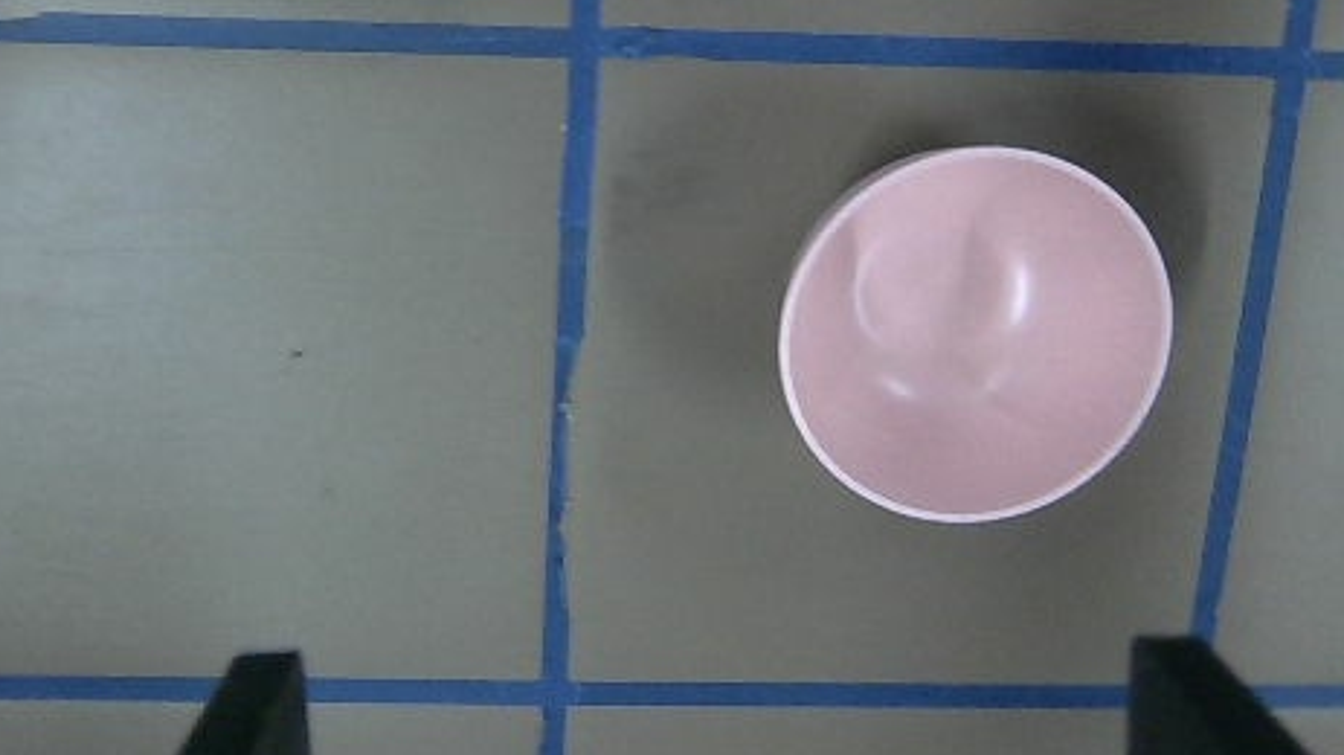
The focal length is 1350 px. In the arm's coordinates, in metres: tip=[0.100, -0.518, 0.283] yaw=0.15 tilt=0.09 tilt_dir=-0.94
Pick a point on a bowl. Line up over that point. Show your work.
Bowl: pixel (973, 329)
Where the gripper would land: (615, 206)
Error right in the image ~ 0.121 m
Error up in the image ~ -0.048 m
Image right, in the arm's axes = (cos(yaw), sin(yaw)) = (cos(0.15), sin(0.15)) = (0.989, 0.149)
Image up, in the arm's axes = (-sin(yaw), cos(yaw)) = (-0.149, 0.989)
Move = error right * image right + error up * image up = 0.121 * (0.989, 0.149) + (-0.048) * (-0.149, 0.989) = (0.127, -0.029) m
Goal = tip + move = (0.100, -0.518) + (0.127, -0.029) = (0.227, -0.547) m
Distance to move = sqrt(0.127**2 + (-0.029)**2) = 0.130 m
Lined up already (within 0.02 m)? 0.130 >= 0.02, so no
